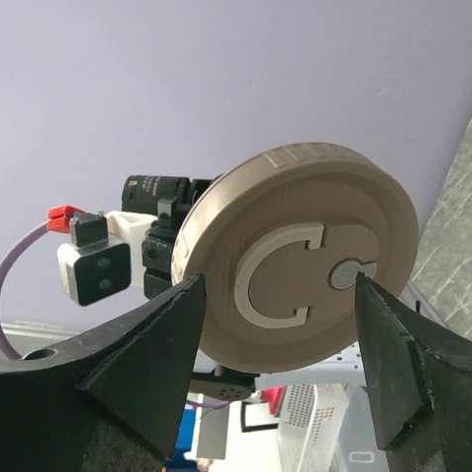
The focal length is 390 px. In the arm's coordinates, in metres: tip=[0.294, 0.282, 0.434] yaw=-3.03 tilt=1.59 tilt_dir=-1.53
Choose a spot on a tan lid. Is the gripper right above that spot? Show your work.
Tan lid: pixel (281, 233)
Where the gripper would land: right of the picture
Offset right in the picture ≈ 0.010 m, ignoring height (the point only appears left of the landing spot because of the viewpoint)
Offset up in the picture ≈ 0.016 m
Picture right, in the arm's axes = (cos(yaw), sin(yaw)) = (cos(-3.03), sin(-3.03)) = (-0.994, -0.111)
Picture up, in the arm's axes = (-sin(yaw), cos(yaw)) = (0.111, -0.994)
Move = offset right × picture right + offset up × picture up = 0.010 × (-0.994, -0.111) + 0.016 × (0.111, -0.994) = (-0.008, -0.017) m
Target = tip + move = (0.294, 0.282) + (-0.008, -0.017) = (0.286, 0.265) m
Length of the move = √((-0.008)² + (-0.017)²) = 0.019 m
Lined up (within 0.02 m)? 0.019 < 0.02, so yes
